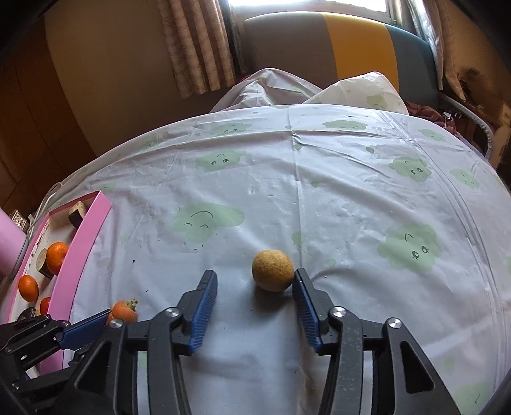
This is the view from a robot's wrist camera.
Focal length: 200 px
Range to the brown ball, in centimetres? A rough figure will do. Don't use digits. Answer: Ten centimetres.
